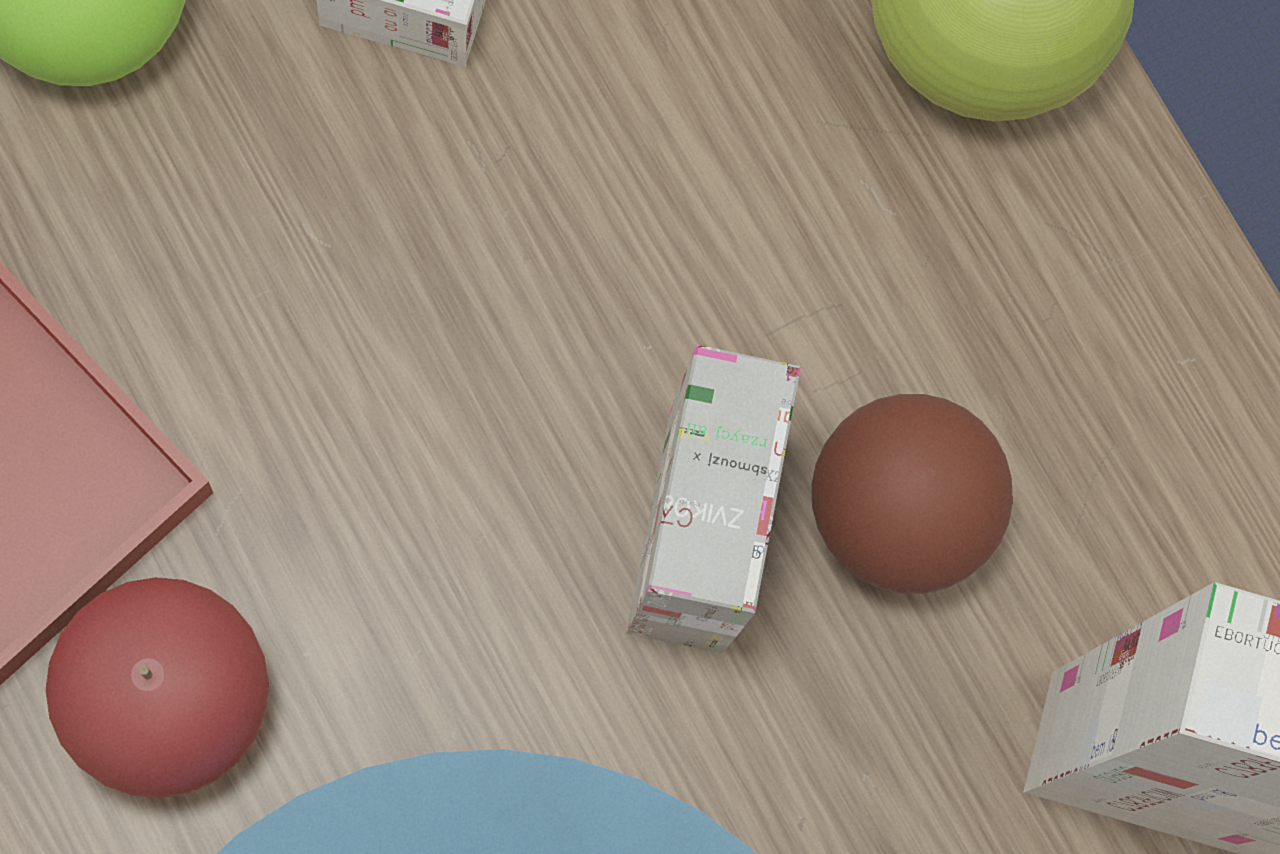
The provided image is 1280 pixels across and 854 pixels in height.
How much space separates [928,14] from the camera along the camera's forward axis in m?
0.756

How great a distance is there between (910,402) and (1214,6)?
3.721 ft

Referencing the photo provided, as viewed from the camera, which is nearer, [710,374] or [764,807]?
[710,374]

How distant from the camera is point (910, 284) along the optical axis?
798mm

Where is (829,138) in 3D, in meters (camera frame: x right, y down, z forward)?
(0.057, -0.087, 0.806)

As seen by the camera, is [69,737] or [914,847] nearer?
[69,737]

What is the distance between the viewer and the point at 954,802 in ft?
2.513

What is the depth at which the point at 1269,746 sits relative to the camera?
0.607m

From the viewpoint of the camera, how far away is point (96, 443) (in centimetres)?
76.6

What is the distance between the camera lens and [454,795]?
2.423ft

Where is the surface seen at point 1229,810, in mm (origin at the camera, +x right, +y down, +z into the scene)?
(153, 100, 696)

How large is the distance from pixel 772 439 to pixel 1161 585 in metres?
0.150

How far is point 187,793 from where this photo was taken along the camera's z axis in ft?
2.382

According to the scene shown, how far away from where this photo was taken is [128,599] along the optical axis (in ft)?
2.342

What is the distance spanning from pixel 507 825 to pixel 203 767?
3.42 inches

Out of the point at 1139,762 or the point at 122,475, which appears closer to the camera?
the point at 1139,762

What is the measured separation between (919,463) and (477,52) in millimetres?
191

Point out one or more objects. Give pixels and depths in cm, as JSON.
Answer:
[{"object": "box", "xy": [714, 500], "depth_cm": 69.8}]
